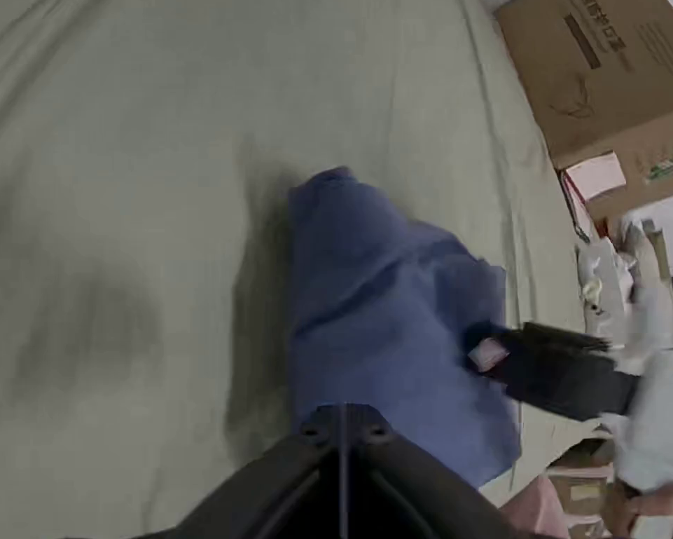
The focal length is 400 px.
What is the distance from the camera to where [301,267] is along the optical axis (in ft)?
0.648

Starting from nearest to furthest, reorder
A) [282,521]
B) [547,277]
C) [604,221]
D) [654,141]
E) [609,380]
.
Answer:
[282,521] < [609,380] < [547,277] < [654,141] < [604,221]

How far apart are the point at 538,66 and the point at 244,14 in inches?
38.88

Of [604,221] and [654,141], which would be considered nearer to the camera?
[654,141]

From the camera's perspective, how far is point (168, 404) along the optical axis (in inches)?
5.93

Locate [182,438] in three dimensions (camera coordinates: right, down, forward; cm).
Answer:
(-6.4, 7.1, 15.0)

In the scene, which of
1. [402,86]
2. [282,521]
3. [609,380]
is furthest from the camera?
[402,86]

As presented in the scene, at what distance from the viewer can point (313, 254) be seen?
7.75 inches

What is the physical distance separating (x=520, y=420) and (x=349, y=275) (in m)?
0.298

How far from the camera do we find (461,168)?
0.409 metres

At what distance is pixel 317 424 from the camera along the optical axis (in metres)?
0.099

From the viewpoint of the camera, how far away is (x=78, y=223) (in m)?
0.141

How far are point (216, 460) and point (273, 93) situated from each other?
0.213m

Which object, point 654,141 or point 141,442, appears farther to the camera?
point 654,141

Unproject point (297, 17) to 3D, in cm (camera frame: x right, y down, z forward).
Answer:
(-3.3, -20.3, 27.9)

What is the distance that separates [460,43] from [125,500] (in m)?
0.720

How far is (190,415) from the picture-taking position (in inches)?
6.13

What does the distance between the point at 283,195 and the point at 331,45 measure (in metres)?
0.167

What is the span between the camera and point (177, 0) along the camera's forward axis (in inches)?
7.86

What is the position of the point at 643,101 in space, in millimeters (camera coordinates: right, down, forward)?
(714, -380, 689)

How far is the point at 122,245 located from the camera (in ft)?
0.502

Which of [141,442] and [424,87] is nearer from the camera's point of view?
[141,442]

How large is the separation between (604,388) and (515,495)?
0.238 metres
